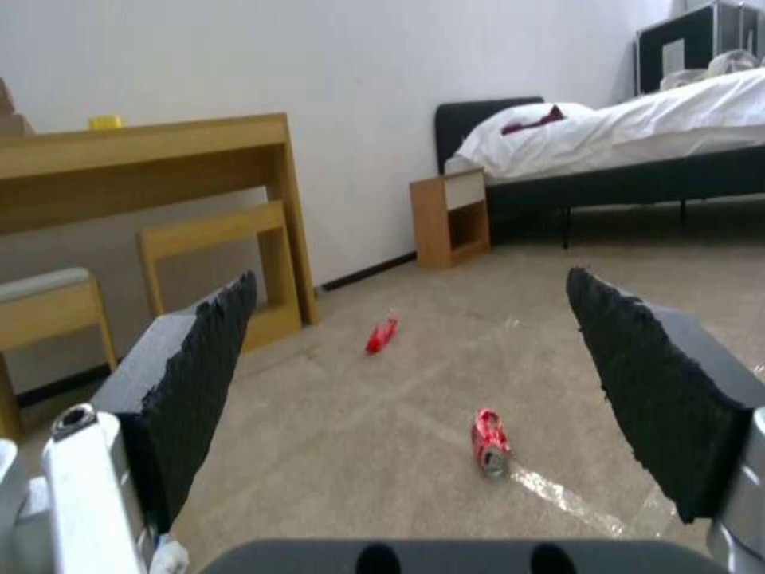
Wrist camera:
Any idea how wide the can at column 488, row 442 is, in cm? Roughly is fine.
About 7 centimetres across.
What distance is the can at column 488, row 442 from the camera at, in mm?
786 millimetres, roughly.
